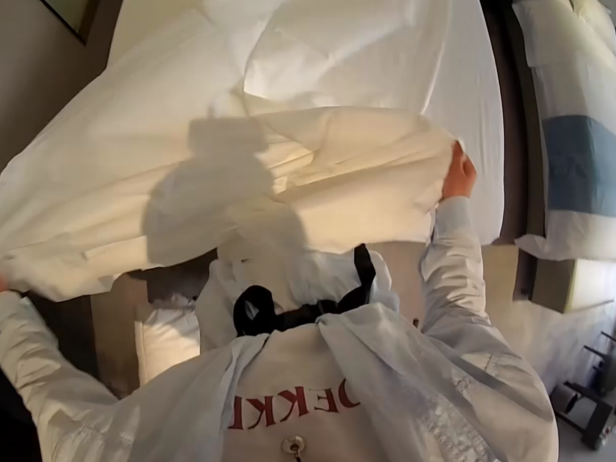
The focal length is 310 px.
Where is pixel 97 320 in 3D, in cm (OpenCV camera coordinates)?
(-102.8, 44.7, 125.1)

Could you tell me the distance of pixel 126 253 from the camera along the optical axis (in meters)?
0.606

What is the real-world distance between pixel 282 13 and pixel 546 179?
148.8 cm

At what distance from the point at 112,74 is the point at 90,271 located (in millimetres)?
439

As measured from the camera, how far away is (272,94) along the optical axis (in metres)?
0.693

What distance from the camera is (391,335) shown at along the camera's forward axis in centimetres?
28.5

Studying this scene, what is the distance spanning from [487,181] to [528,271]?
109.8 cm

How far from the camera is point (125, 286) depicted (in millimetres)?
1276

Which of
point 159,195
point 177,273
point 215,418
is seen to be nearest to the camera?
point 215,418

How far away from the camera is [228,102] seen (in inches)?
25.04

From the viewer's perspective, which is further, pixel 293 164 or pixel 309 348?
pixel 293 164

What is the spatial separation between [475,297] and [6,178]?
2.779 feet

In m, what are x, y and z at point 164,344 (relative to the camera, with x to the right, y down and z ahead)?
(-0.397, 0.322, 0.778)

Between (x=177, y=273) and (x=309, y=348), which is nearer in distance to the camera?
(x=309, y=348)

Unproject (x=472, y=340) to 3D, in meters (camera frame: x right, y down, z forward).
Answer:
(0.167, 0.106, 0.268)

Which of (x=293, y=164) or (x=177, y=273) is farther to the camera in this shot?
(x=177, y=273)

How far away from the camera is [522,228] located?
161.5 cm

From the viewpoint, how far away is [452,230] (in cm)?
45.0

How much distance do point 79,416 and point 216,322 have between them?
0.270m

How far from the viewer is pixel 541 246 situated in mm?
1252

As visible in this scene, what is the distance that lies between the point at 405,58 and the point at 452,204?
23.15 inches

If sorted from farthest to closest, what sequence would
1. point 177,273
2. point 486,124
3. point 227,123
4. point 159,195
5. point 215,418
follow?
point 177,273 > point 486,124 > point 227,123 > point 159,195 > point 215,418

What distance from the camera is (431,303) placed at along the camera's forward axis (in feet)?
1.453
